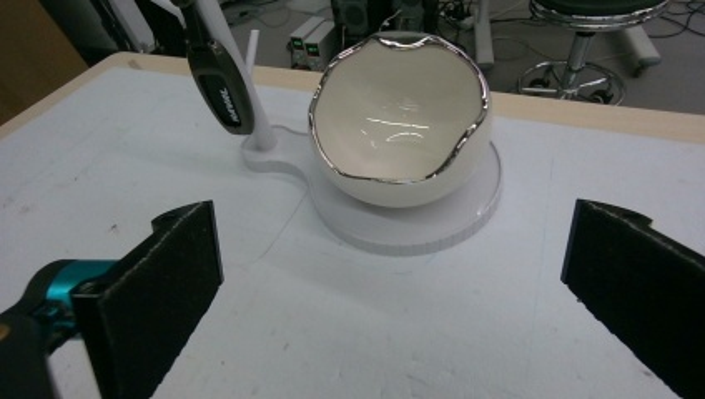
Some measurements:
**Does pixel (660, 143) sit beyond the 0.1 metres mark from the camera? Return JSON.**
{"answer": true}

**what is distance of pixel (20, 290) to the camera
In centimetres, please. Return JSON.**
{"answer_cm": 31.4}

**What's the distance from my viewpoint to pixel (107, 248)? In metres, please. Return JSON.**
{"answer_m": 0.329}

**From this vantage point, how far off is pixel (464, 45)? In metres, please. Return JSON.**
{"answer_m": 1.691}

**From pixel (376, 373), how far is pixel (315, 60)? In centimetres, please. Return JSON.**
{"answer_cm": 168.6}

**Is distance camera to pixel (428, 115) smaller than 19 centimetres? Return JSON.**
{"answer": false}

